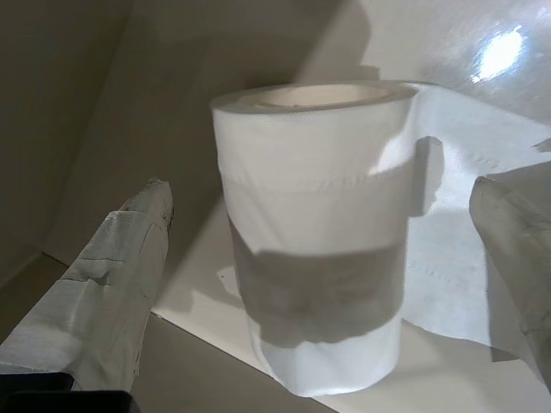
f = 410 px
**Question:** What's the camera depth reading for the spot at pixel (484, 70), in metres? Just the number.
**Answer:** 0.137

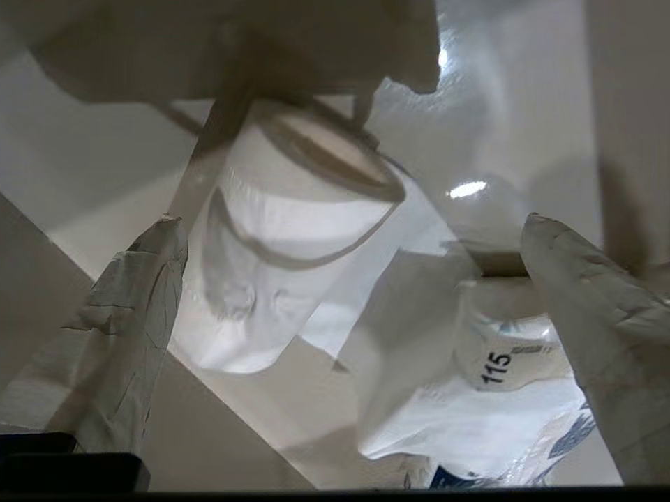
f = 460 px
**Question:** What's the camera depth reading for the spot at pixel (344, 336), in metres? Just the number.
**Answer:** 0.259

